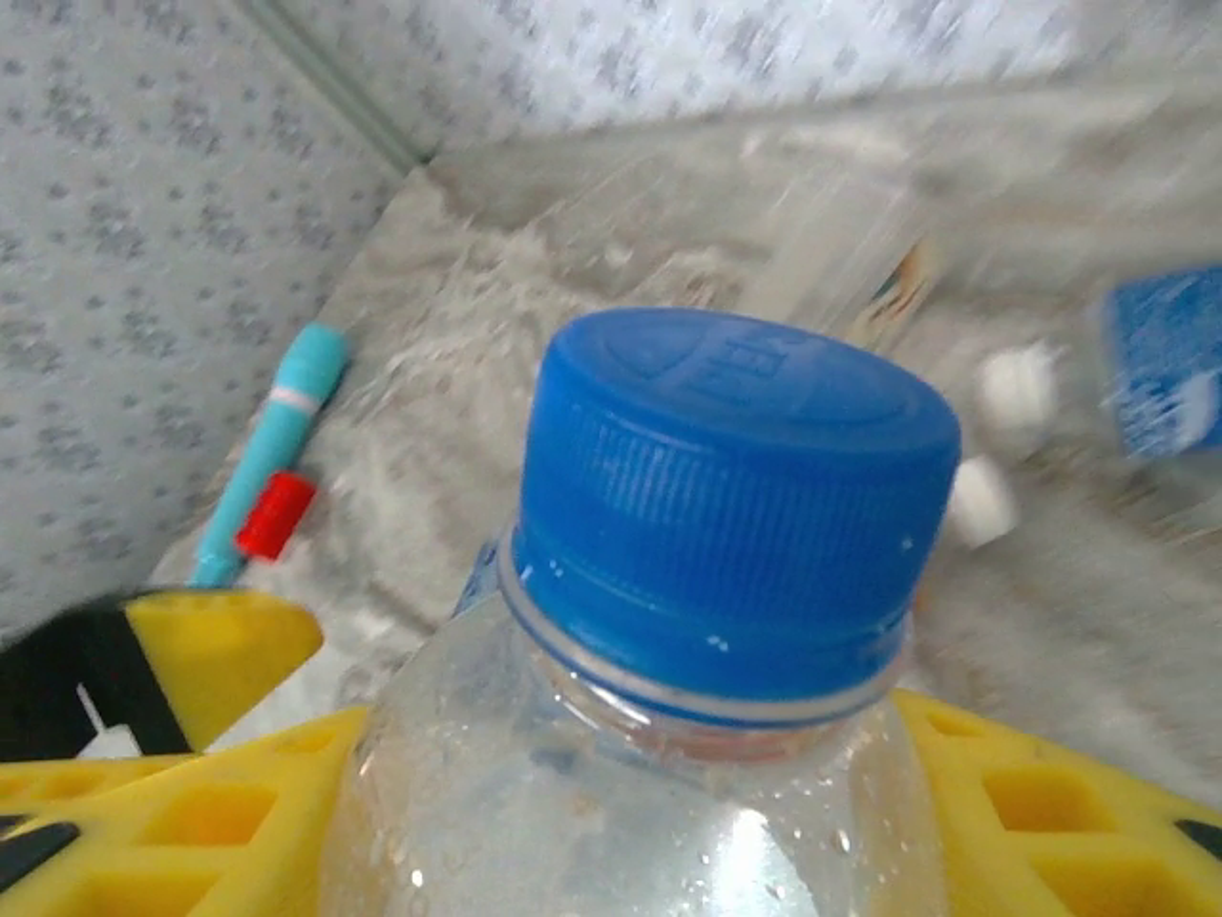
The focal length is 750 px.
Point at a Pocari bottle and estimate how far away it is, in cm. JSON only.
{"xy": [1127, 386], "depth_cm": 24.6}
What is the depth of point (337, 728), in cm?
8.3
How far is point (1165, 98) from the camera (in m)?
0.350
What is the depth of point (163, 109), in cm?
62.1
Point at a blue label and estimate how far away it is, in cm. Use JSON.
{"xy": [1159, 319], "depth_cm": 24.1}
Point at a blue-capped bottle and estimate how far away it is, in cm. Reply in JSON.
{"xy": [655, 730], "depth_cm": 6.9}
